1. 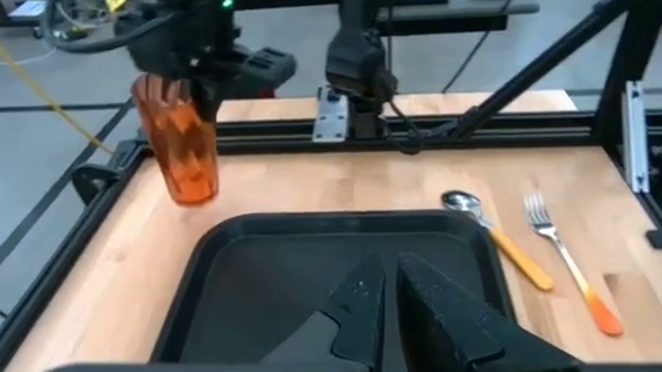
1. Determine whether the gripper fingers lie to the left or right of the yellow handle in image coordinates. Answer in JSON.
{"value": "left"}
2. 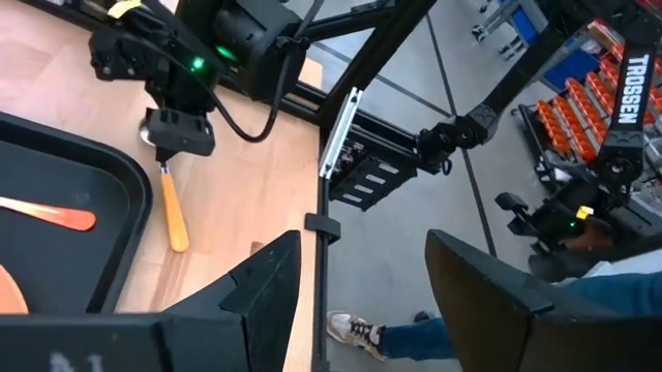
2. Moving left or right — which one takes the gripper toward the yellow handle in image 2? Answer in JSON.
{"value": "left"}
